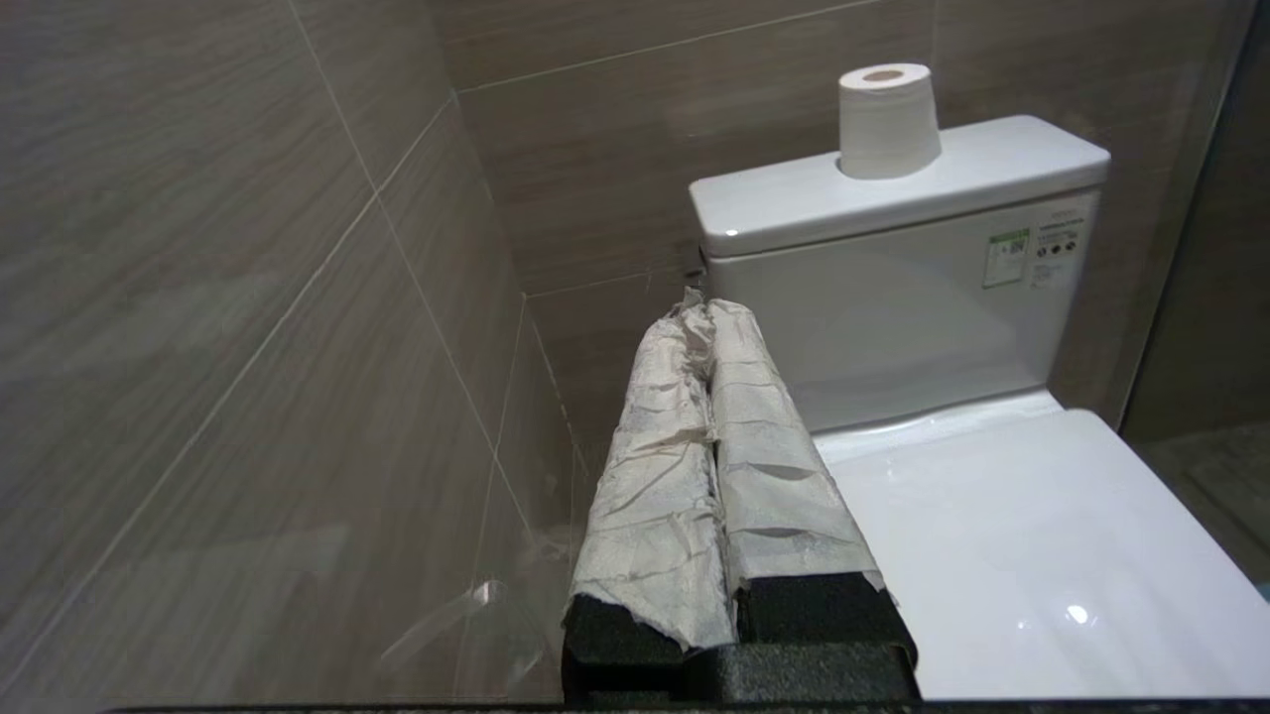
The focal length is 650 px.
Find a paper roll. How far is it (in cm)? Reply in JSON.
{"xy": [886, 122], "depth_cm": 68.3}
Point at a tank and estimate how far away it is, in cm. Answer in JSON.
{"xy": [893, 298], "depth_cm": 71.6}
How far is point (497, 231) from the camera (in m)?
0.886
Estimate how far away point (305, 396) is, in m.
0.375
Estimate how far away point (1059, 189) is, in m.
0.662
